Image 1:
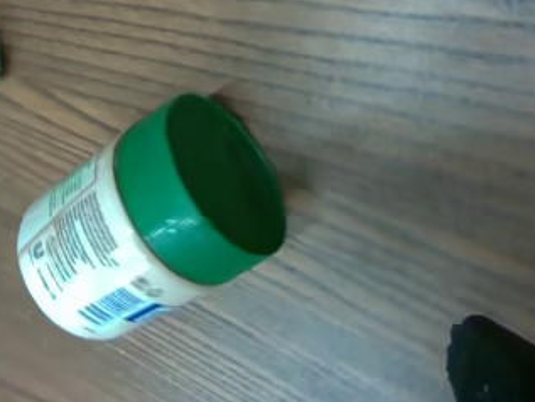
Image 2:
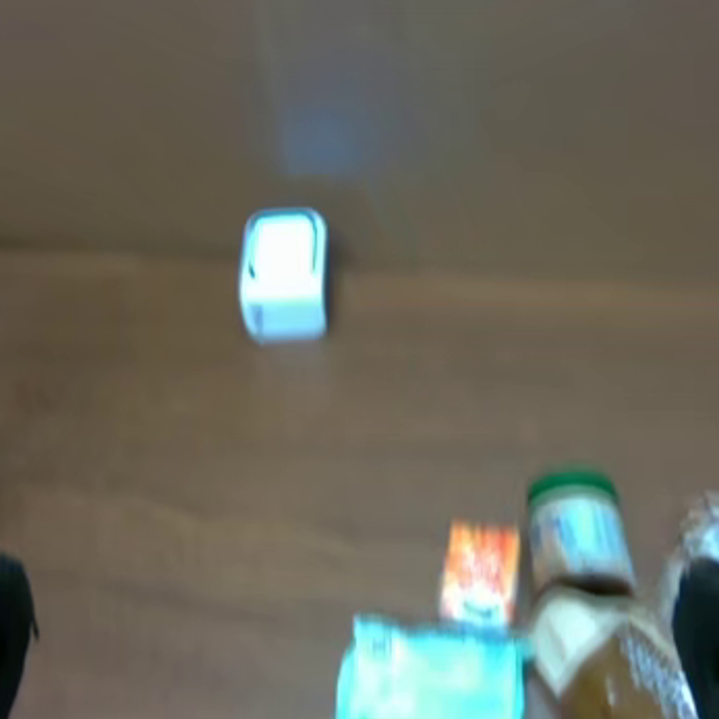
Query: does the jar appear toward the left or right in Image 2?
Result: Right
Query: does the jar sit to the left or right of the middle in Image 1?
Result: Left
